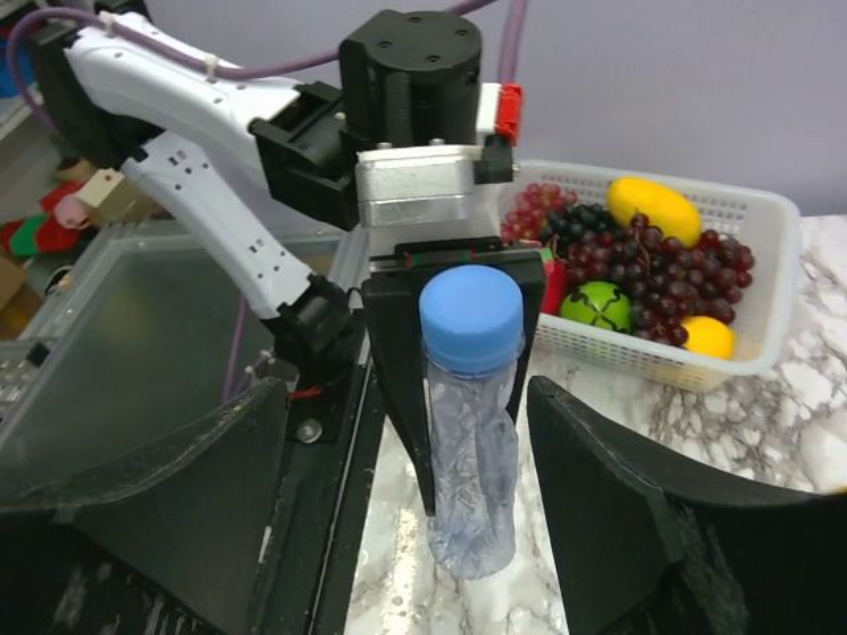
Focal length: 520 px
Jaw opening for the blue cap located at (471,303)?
30 millimeters

